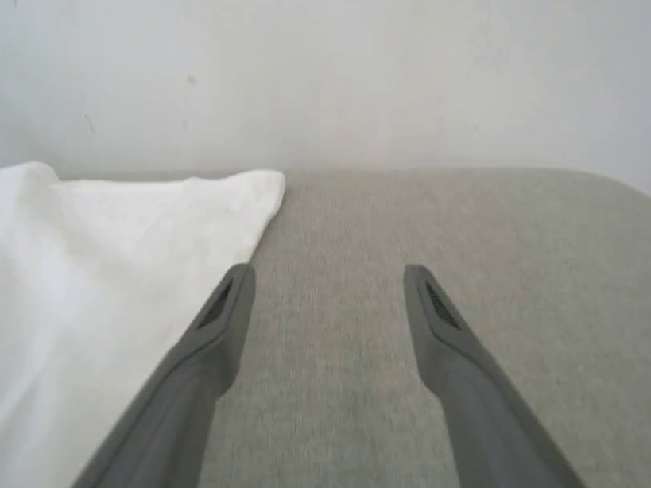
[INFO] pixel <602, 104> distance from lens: 0.431 meters
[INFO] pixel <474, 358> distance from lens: 0.078 meters
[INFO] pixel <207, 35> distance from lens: 0.376 meters
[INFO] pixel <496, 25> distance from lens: 0.376 meters
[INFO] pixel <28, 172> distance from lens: 0.284 meters
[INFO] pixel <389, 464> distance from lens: 0.143 meters
